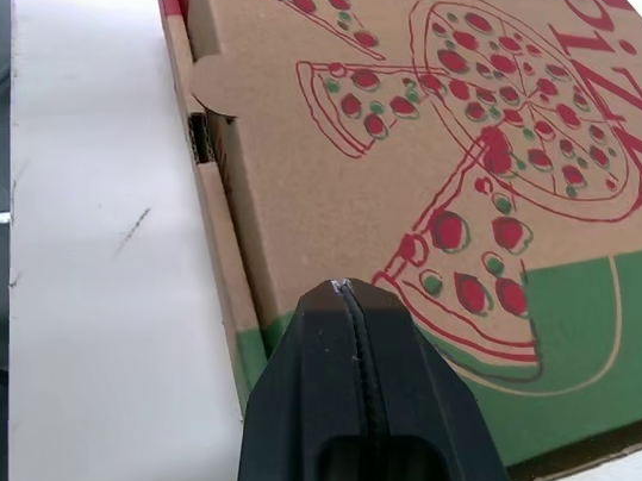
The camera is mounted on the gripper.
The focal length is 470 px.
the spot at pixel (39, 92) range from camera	22.7 centimeters
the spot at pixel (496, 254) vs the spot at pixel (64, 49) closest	The spot at pixel (496, 254)
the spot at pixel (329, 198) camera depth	11.9 centimeters
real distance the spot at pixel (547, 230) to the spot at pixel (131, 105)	20.0 centimeters
